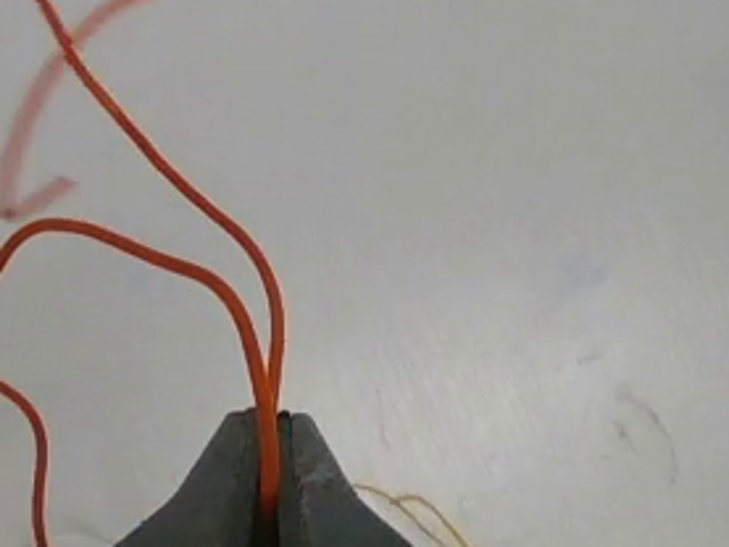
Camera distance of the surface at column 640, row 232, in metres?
0.463 m.
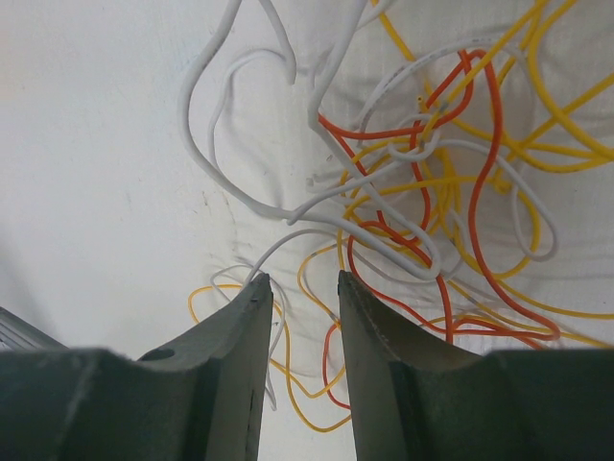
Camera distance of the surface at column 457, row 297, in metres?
0.146 m.
